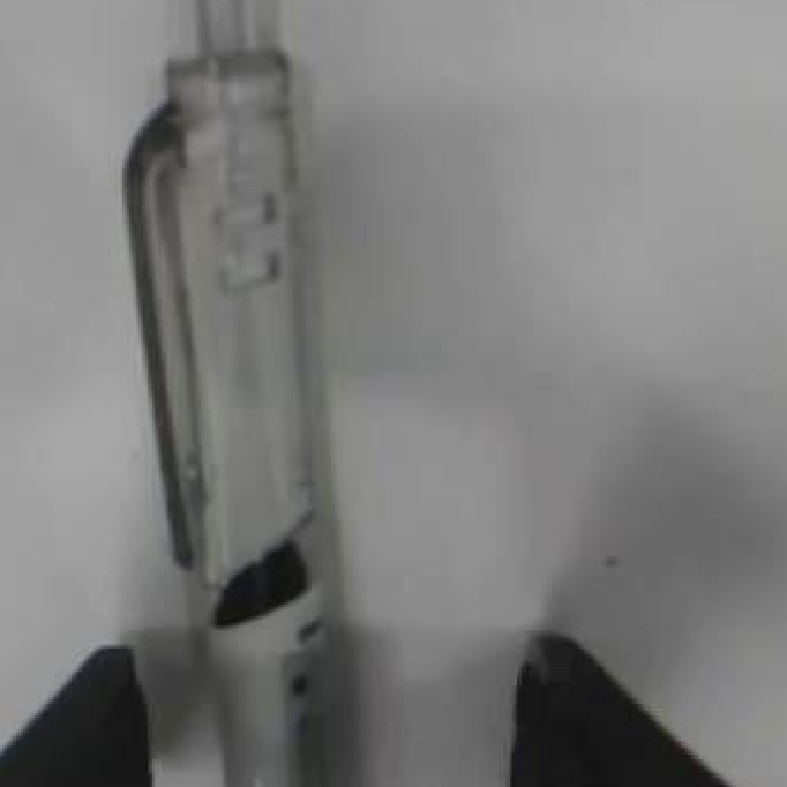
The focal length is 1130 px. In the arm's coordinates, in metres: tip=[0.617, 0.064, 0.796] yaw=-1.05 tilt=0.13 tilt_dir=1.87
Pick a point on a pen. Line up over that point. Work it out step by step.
Pen: pixel (250, 624)
Where the gripper would land: (323, 676)
Error right in the picture ~ -0.006 m
Error up in the picture ~ 0.012 m
Picture right, in the arm's axes = (cos(yaw), sin(yaw)) = (cos(-1.05), sin(-1.05)) = (0.498, -0.867)
Picture up, in the arm's axes = (-sin(yaw), cos(yaw)) = (0.867, 0.498)
Move = error right * picture right + error up * picture up = -0.006 * (0.498, -0.867) + 0.012 * (0.867, 0.498) = (0.007, 0.011) m
Target = tip + move = (0.617, 0.064) + (0.007, 0.011) = (0.624, 0.075) m
Length of the move = sqrt(0.007**2 + 0.011**2) = 0.013 m
Lined up before moving (within 0.02 m)? 0.013 < 0.02, so yes
